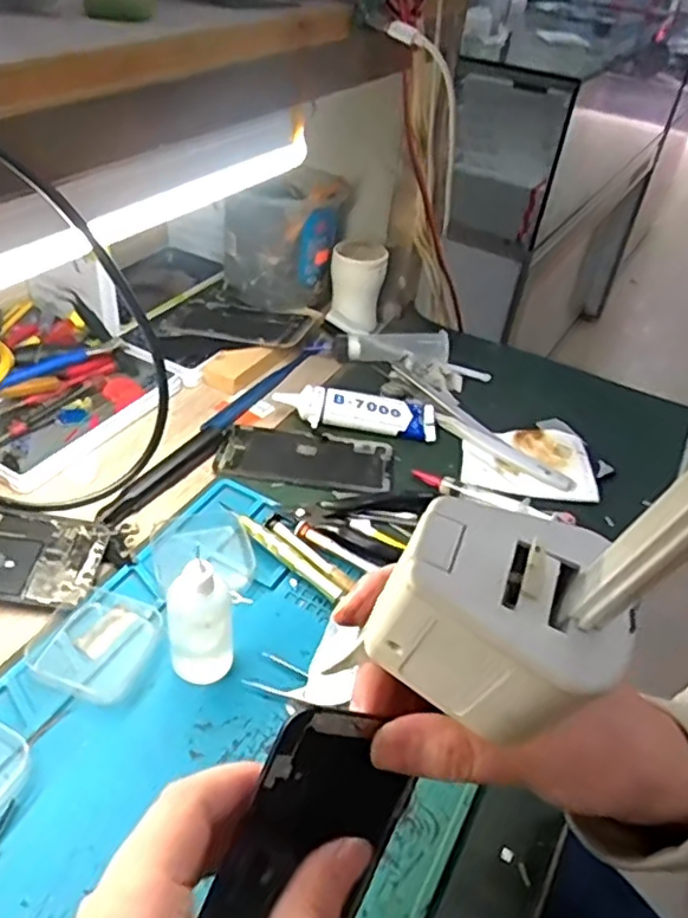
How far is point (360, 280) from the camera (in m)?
0.68
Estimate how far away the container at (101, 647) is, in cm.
40.6
